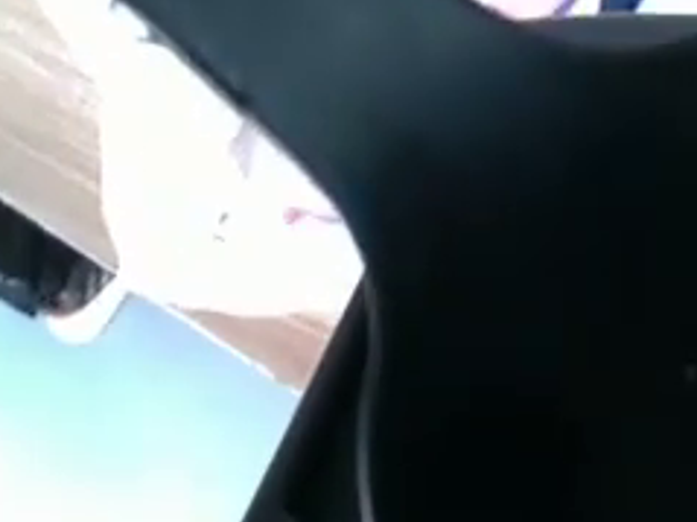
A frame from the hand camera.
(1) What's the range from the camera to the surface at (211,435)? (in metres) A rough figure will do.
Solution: 1.4 meters
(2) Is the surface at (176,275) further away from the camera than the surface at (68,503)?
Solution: no
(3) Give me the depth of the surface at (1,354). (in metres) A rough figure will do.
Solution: 1.7 meters
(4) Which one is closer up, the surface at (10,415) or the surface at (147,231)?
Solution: the surface at (147,231)
